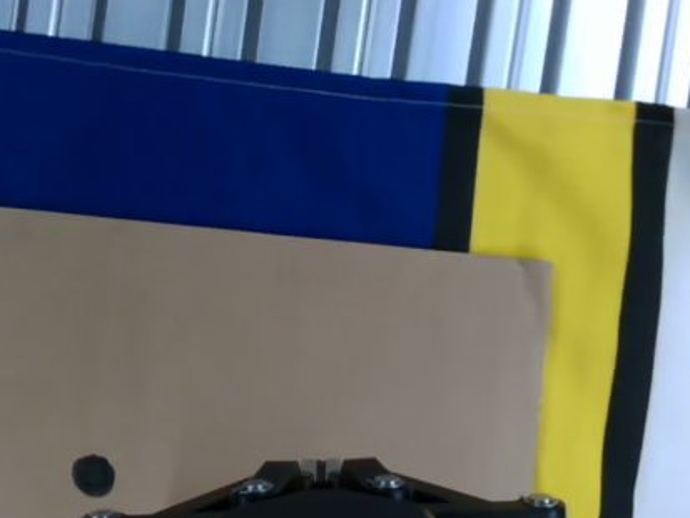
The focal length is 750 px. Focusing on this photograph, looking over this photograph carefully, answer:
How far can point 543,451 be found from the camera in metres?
0.407

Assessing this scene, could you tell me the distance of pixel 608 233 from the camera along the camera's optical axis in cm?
40.8

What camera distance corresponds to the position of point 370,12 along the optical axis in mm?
403

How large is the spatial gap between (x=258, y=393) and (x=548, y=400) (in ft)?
0.511

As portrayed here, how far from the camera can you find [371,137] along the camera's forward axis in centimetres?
40.0

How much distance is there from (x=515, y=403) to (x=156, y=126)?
0.784 ft

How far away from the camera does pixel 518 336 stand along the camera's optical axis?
40.2 cm

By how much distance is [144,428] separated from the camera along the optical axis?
1.279 ft

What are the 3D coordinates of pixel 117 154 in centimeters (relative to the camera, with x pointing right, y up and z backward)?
(-11.8, 5.4, -39.2)

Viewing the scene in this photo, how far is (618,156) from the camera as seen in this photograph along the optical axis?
40.8 cm

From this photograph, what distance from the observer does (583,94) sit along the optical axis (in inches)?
16.15

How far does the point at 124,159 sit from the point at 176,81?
0.049 meters

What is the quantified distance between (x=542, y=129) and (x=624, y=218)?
0.212ft

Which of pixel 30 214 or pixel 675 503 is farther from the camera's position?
pixel 675 503

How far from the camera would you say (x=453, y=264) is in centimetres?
40.0

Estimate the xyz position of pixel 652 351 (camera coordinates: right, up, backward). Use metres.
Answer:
(0.165, -0.050, -0.410)

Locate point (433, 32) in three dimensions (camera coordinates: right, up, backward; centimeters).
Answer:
(4.7, 12.0, -40.5)

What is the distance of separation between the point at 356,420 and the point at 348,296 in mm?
66

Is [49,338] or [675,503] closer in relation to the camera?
[49,338]

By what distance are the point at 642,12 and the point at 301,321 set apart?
9.65 inches
